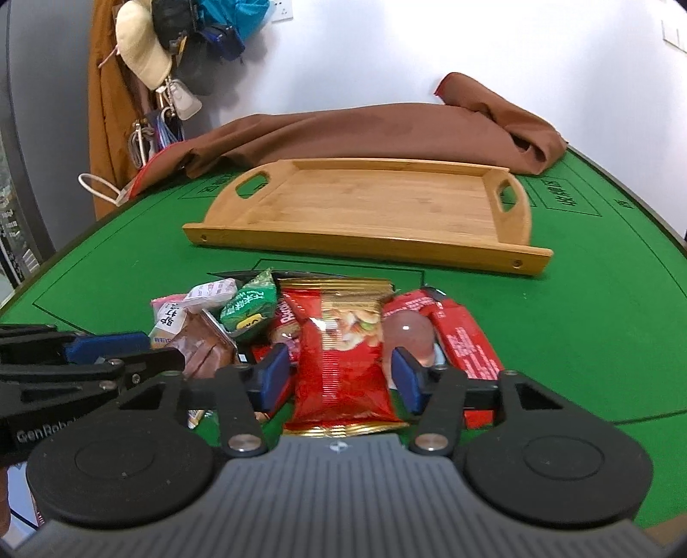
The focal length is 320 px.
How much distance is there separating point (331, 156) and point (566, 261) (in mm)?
414

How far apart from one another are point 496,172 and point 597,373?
0.318m

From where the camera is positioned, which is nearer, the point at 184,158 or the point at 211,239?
the point at 211,239

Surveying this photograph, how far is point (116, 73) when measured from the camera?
70.9cm

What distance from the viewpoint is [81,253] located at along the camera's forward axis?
0.395m

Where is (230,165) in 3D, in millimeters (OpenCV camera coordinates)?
(-228, -231, 626)

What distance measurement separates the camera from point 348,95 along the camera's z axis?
96.0 centimetres

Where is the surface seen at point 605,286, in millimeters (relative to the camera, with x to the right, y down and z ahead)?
(251, 11, 223)

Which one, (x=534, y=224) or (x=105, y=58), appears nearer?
(x=534, y=224)

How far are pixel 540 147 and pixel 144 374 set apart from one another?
0.623 metres

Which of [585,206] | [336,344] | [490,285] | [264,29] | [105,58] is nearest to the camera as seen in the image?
[336,344]

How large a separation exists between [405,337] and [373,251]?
0.119 metres

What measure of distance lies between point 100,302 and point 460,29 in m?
1.104

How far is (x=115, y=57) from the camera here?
26.63 inches

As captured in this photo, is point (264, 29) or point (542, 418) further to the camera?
point (264, 29)

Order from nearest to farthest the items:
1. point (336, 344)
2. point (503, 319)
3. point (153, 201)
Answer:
1. point (336, 344)
2. point (503, 319)
3. point (153, 201)

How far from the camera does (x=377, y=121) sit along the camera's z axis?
558 mm

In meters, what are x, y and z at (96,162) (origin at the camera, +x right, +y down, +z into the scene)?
(-0.839, -0.388, 0.828)

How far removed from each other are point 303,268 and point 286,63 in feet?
3.251

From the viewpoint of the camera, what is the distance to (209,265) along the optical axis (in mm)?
313

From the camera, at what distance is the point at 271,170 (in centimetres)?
46.8

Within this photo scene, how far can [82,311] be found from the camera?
268 mm

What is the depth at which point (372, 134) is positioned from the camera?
553 mm
